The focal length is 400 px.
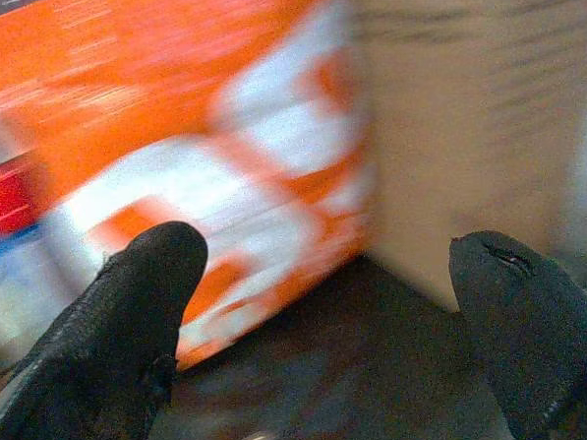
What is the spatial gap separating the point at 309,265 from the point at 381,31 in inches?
9.25

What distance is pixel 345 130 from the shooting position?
0.384 meters

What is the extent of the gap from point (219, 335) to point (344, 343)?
13.0cm

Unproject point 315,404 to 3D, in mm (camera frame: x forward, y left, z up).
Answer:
(374, -20, -175)

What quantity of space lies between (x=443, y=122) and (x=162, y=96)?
227mm

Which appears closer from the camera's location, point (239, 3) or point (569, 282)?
point (569, 282)

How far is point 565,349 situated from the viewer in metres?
0.062

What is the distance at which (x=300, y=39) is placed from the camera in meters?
0.319

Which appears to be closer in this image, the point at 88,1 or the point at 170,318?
the point at 170,318

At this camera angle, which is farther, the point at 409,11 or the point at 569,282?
the point at 409,11

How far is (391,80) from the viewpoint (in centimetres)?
36.2

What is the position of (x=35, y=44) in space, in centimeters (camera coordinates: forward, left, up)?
(27.3, 17.9, 12.2)

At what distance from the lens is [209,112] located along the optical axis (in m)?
0.309

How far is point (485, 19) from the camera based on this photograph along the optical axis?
0.263 m

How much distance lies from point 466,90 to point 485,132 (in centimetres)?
3.5

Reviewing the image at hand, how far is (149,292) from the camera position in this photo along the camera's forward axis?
0.073 metres

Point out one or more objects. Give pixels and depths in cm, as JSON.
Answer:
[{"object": "tall cardboard box", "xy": [466, 119], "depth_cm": 31.2}]

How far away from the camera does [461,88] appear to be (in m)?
0.302
